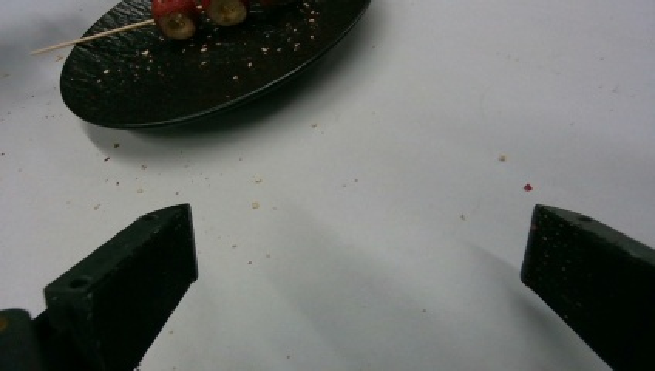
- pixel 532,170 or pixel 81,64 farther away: Pixel 81,64
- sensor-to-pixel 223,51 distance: 21.0 centimetres
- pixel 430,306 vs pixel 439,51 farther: Pixel 439,51
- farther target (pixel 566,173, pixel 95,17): Pixel 95,17
